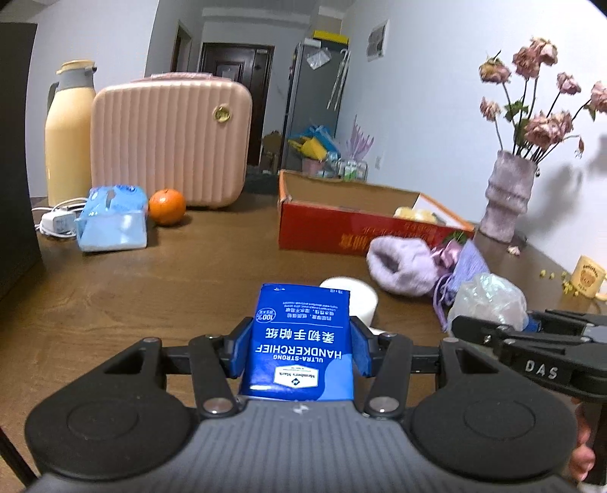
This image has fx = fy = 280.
Guess how far the surface at [225, 22] is from the lens. Use centimetres. 327.2
Between the pink suitcase located at [170, 140] and the surface at [315, 329], what's the distance, in centimetres? Don't guess: give null if it isn't shown. 42.9
